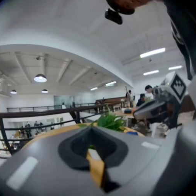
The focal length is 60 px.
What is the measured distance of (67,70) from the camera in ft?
12.483

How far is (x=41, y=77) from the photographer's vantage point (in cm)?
155.6

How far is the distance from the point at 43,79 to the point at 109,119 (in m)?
2.796

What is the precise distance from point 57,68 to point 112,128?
4.757 metres

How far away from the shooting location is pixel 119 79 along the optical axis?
9.893 feet

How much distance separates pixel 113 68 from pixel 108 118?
252.8 cm

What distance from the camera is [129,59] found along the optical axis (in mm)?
3167

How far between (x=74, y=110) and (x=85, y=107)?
0.240 meters

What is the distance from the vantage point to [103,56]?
1.893 meters

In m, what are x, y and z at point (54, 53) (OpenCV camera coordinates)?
(-0.885, -0.959, 0.842)

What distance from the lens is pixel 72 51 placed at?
990 mm

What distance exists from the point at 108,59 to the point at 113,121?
251.0cm

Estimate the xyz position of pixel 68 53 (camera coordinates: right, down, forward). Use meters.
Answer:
(-0.621, -0.976, 0.956)

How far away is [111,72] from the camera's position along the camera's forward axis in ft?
7.087

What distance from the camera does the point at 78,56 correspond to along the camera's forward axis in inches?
44.46

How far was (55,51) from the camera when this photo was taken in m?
0.795

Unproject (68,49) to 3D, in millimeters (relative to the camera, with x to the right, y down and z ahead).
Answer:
(-604, -1066, 933)
